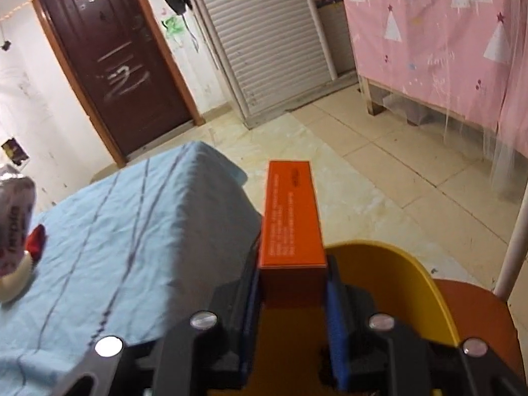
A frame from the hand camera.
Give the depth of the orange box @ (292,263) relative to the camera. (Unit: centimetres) 10.4cm
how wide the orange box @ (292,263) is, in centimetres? 2.3cm
